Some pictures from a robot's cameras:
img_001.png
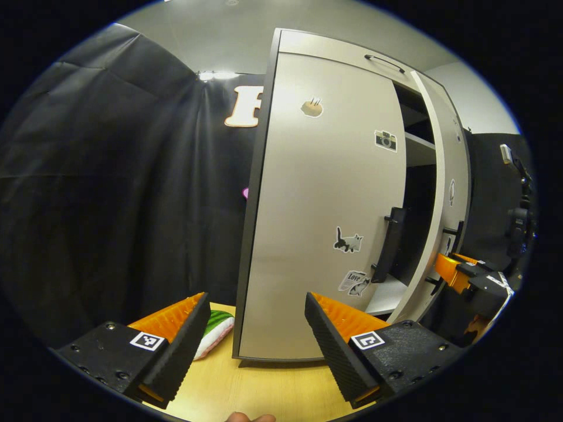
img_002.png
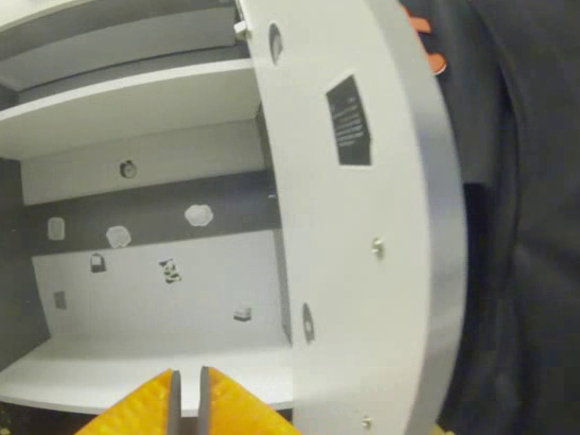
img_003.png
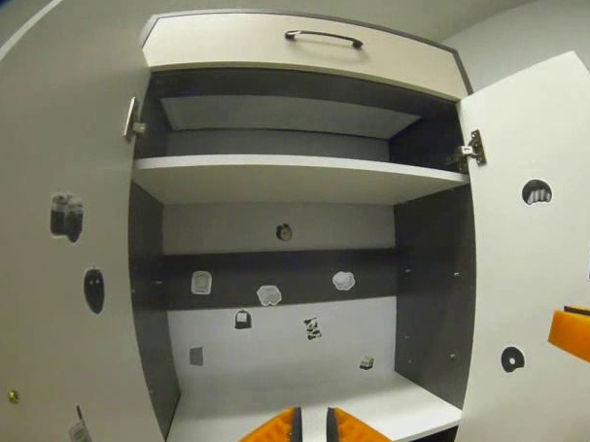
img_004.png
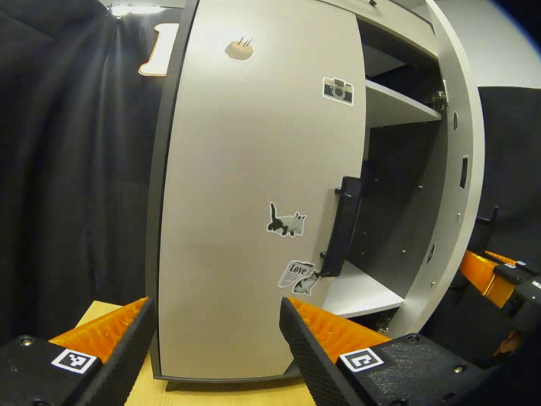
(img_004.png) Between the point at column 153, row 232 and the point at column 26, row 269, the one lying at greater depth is the point at column 26, row 269.
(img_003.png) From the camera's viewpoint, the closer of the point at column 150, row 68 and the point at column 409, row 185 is the point at column 150, row 68.
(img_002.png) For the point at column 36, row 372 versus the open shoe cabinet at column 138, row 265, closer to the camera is the point at column 36, row 372.
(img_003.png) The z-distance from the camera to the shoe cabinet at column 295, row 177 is 42.9cm.
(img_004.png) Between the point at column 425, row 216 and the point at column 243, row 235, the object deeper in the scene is the point at column 425, row 216.
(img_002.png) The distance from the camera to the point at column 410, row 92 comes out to 9.9cm.
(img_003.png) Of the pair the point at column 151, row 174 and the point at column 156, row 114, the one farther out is the point at column 156, row 114.
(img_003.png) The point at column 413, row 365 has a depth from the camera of 50.6cm.
